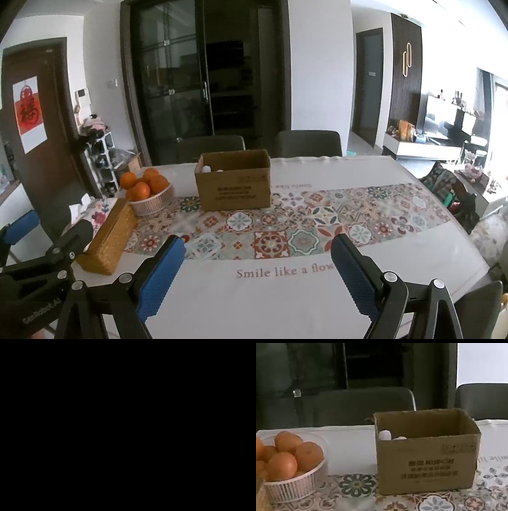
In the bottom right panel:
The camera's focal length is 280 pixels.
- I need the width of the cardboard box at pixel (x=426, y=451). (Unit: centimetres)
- 23 centimetres
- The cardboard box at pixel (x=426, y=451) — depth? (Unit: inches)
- 23 inches
